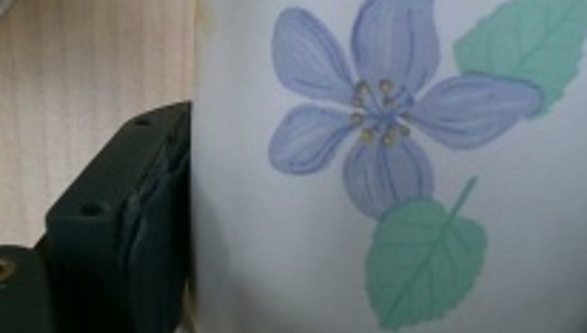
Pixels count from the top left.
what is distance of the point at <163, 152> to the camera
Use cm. Somewhere near 7.5cm.
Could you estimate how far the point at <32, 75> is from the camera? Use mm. Its depth is about 172mm.
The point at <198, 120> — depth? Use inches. Close to 2.6in.
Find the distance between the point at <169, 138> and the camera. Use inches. I'd estimate 3.1in.
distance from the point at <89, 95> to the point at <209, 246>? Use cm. They're about 11.9cm apart.
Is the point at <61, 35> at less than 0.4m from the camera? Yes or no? yes
